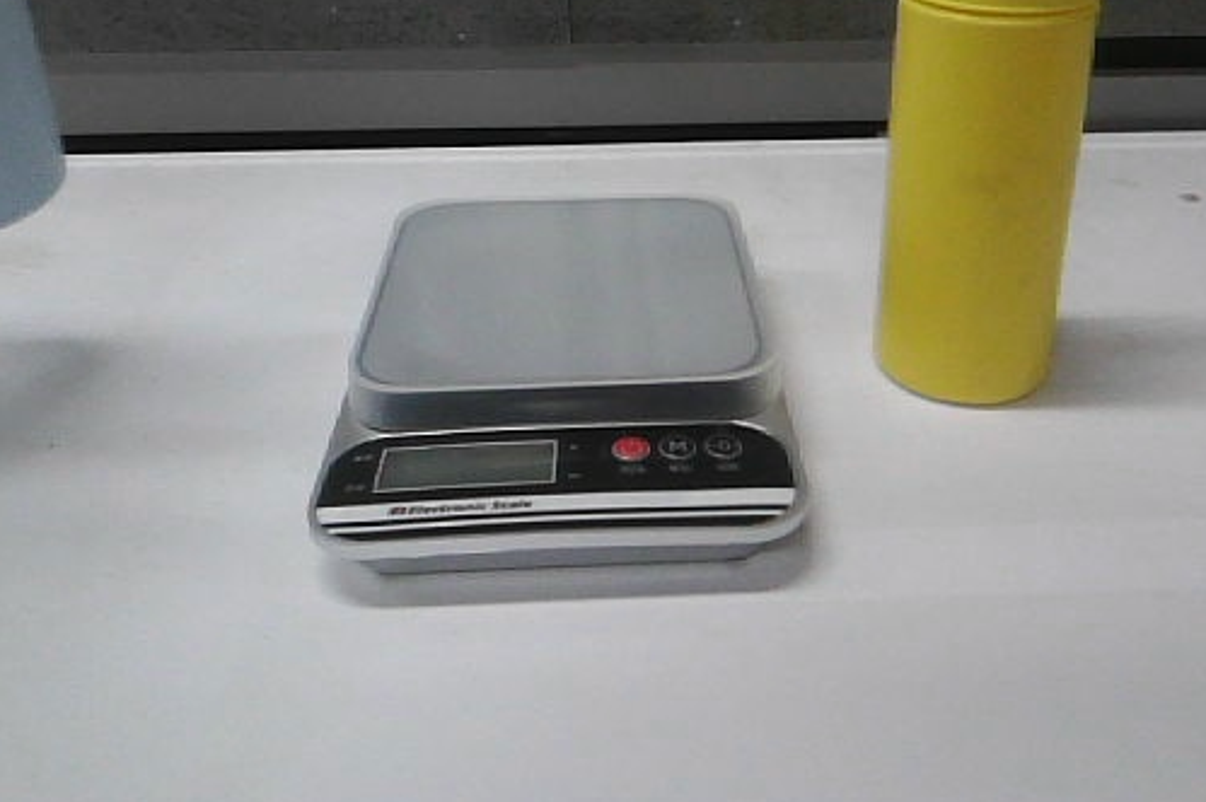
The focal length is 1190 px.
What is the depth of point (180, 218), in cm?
58.1
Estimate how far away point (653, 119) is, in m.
0.681
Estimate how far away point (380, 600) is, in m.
0.338
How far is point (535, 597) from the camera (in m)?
0.338
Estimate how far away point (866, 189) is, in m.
0.600
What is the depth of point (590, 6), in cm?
63.4
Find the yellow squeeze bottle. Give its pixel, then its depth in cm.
(989, 112), 38.1 cm
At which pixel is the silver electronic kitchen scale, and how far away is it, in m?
(564, 419), 0.378 m
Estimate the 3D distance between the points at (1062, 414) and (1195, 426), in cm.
4.4
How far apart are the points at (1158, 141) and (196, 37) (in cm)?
52.5
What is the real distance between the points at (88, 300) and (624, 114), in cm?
30.0
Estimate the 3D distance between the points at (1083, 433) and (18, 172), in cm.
37.1
